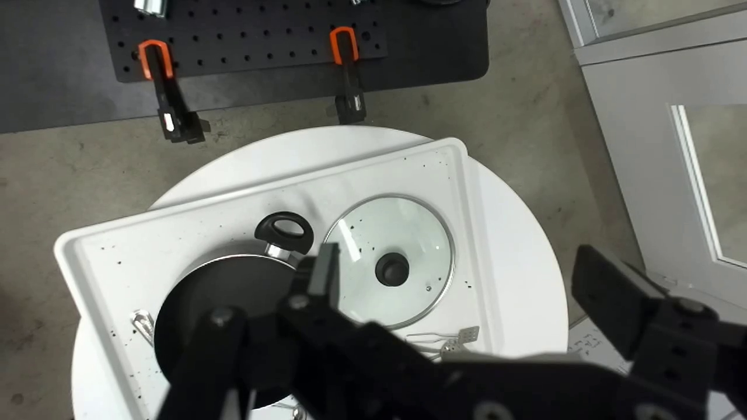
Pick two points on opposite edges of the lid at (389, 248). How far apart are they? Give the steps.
Actual size ≈ 24.2 cm
Edge pixels: (379, 196), (405, 324)
Size in pixels = √((405 - 379)² + (324 - 196)²) = 131 px
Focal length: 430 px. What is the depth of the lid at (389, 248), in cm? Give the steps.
Depth = focal length × actual size / size in pixels = 430 × 24.2 / 131 = 79.4 cm
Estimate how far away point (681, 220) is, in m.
1.53
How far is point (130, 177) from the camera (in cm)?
137.6
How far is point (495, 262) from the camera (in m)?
0.79
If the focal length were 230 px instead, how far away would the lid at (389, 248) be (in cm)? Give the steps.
Depth = focal length × actual size / size in pixels = 230 × 24.2 / 131 = 42.5 cm
